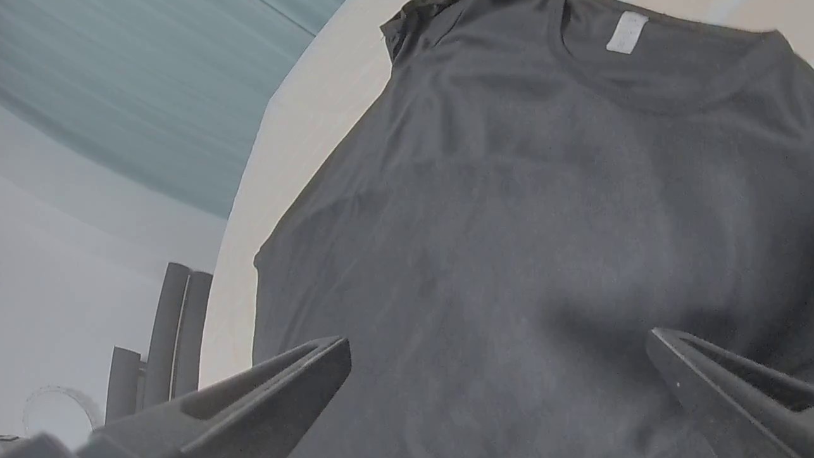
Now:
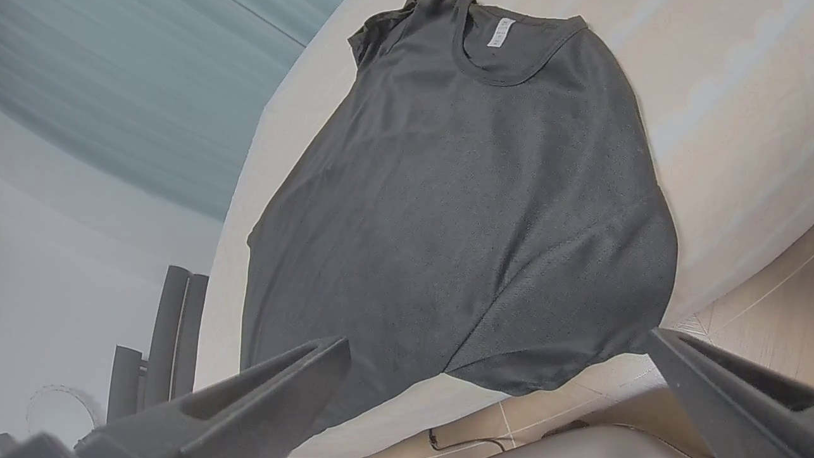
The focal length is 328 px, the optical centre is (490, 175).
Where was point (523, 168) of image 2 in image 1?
[725, 253]
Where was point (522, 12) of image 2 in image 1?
[654, 8]
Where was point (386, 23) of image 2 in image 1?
[427, 9]
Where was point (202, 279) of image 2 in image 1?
[204, 277]
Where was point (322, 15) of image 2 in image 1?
[334, 2]
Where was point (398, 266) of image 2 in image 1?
[504, 370]
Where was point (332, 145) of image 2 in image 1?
[364, 161]
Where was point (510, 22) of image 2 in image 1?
[641, 20]
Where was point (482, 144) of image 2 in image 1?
[640, 202]
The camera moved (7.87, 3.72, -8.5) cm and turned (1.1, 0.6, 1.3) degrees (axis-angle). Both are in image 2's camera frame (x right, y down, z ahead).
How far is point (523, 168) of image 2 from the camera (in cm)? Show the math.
Same point in image 1: (725, 253)
Lens distortion: too large to triangulate
Depth ≈ 20.4 cm
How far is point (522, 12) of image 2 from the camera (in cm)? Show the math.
Same point in image 1: (654, 8)
Lens distortion: too large to triangulate
Depth ≈ 28.9 cm
